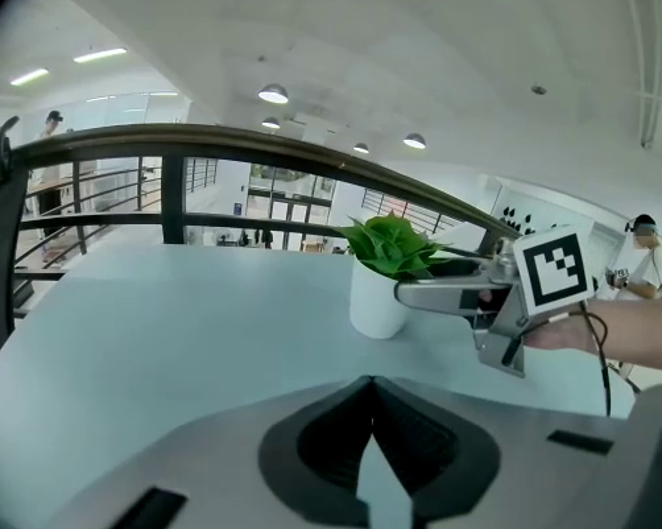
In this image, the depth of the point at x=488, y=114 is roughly 296cm.
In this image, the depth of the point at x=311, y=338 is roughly 24cm.
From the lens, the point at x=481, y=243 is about 96cm away.
